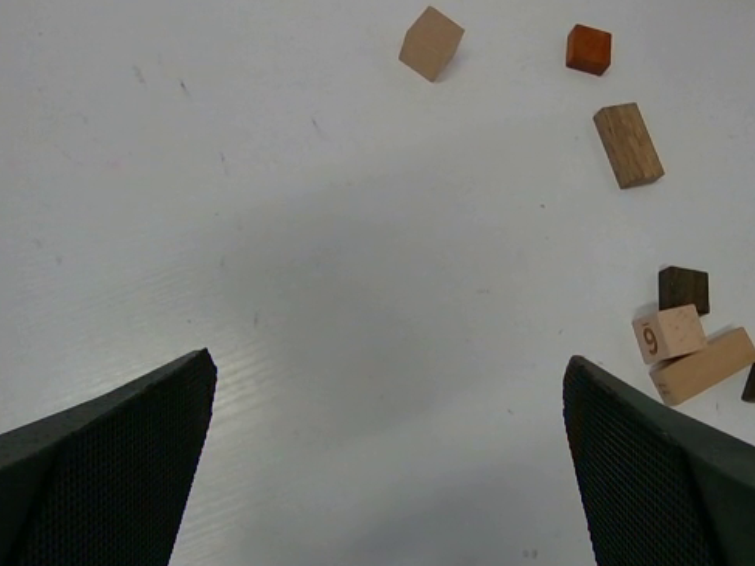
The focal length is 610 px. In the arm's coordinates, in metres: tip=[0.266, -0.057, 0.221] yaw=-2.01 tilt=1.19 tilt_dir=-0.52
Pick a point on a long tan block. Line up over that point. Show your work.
Long tan block: at (704, 365)
Going straight down, the gripper lands at: (329, 429)
Gap right in the image ~ 0.242 m
Gap up in the image ~ 0.046 m
Image right, in the arm's axes = (cos(yaw), sin(yaw)) = (cos(-2.01), sin(-2.01)) = (-0.425, -0.905)
Image up, in the arm's axes = (-sin(yaw), cos(yaw)) = (0.905, -0.425)
Move = gap right * image right + gap up * image up = 0.242 * (-0.425, -0.905) + 0.046 * (0.905, -0.425) = (-0.061, -0.239) m
Target = tip + move = (0.266, -0.057) + (-0.061, -0.239) = (0.205, -0.296) m
Distance to move = sqrt((-0.061)**2 + (-0.239)**2) = 0.247 m
Lined up before the move (within 0.02 m)? 0.247 >= 0.02, so no
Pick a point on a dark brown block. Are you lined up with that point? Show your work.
Dark brown block: at (684, 289)
Going straight down, the gripper lands at: (329, 429)
Gap right in the image ~ 0.234 m
Gap up in the image ~ 0.098 m
Image right, in the arm's axes = (cos(yaw), sin(yaw)) = (cos(-2.01), sin(-2.01)) = (-0.425, -0.905)
Image up, in the arm's axes = (-sin(yaw), cos(yaw)) = (0.905, -0.425)
Move = gap right * image right + gap up * image up = 0.234 * (-0.425, -0.905) + 0.098 * (0.905, -0.425) = (-0.011, -0.253) m
Target = tip + move = (0.266, -0.057) + (-0.011, -0.253) = (0.255, -0.310) m
Distance to move = sqrt((-0.011)**2 + (-0.253)**2) = 0.253 m
Lined up (within 0.02 m)? 0.253 >= 0.02, so no
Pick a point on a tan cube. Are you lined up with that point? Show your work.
Tan cube: at (431, 41)
Going straight down, the gripper lands at: (329, 429)
Gap right in the image ~ 0.053 m
Gap up in the image ~ 0.254 m
Image right, in the arm's axes = (cos(yaw), sin(yaw)) = (cos(-2.01), sin(-2.01)) = (-0.425, -0.905)
Image up, in the arm's axes = (-sin(yaw), cos(yaw)) = (0.905, -0.425)
Move = gap right * image right + gap up * image up = 0.053 * (-0.425, -0.905) + 0.254 * (0.905, -0.425) = (0.207, -0.156) m
Target = tip + move = (0.266, -0.057) + (0.207, -0.156) = (0.473, -0.213) m
Distance to move = sqrt(0.207**2 + (-0.156)**2) = 0.259 m
Lined up (within 0.02 m)? 0.259 >= 0.02, so no
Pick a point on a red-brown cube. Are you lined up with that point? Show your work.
Red-brown cube: at (588, 50)
Going straight down, the gripper lands at: (329, 429)
Gap right in the image ~ 0.176 m
Gap up in the image ~ 0.277 m
Image right, in the arm's axes = (cos(yaw), sin(yaw)) = (cos(-2.01), sin(-2.01)) = (-0.425, -0.905)
Image up, in the arm's axes = (-sin(yaw), cos(yaw)) = (0.905, -0.425)
Move = gap right * image right + gap up * image up = 0.176 * (-0.425, -0.905) + 0.277 * (0.905, -0.425) = (0.176, -0.277) m
Target = tip + move = (0.266, -0.057) + (0.176, -0.277) = (0.442, -0.334) m
Distance to move = sqrt(0.176**2 + (-0.277)**2) = 0.328 m
Lined up (within 0.02 m)? 0.328 >= 0.02, so no
